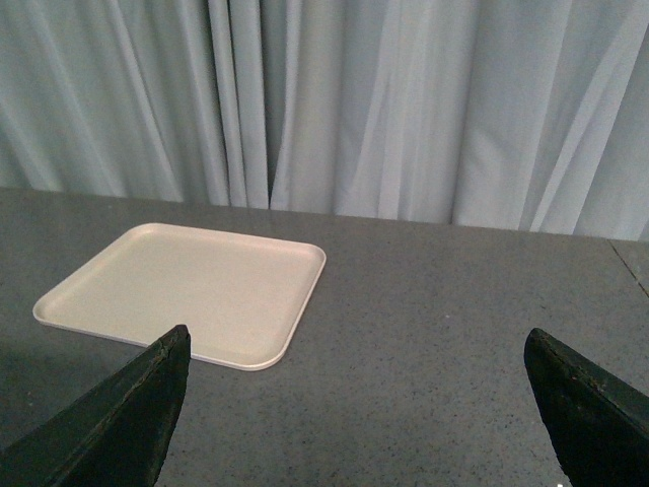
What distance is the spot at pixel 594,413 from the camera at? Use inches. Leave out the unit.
3.0

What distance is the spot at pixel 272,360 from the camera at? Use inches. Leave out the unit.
15.8

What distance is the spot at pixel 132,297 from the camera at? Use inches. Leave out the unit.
19.6

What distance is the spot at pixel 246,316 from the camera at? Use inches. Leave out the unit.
18.4

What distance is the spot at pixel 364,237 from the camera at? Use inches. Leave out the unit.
24.6

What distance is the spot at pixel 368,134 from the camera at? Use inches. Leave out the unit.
22.1

